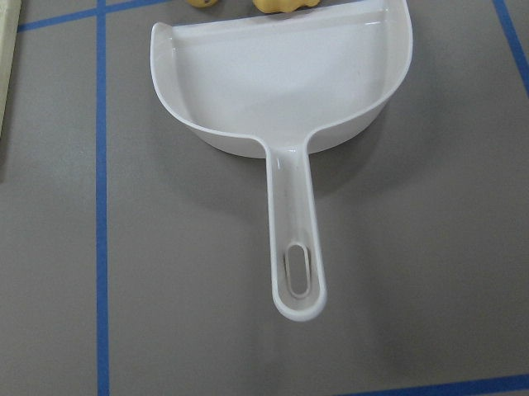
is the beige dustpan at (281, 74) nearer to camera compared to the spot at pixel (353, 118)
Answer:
no
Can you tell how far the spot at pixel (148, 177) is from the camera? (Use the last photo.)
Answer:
Close to 35.7cm.
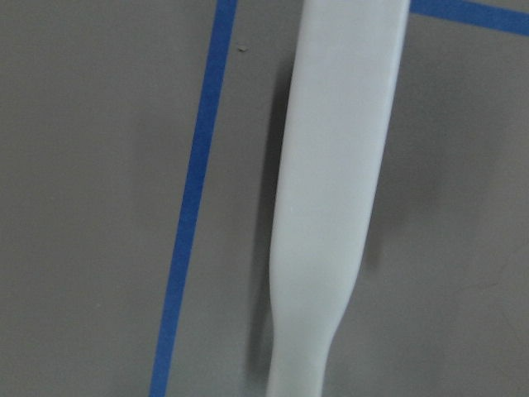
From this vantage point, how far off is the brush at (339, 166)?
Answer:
Maybe 15.8cm.
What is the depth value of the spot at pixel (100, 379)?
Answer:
23.7cm, roughly.
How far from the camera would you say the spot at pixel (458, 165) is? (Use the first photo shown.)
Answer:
That's 32.8cm.
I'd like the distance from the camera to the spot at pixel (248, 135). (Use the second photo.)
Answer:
20.2cm.
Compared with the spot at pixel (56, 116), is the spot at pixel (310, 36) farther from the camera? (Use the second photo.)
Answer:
no
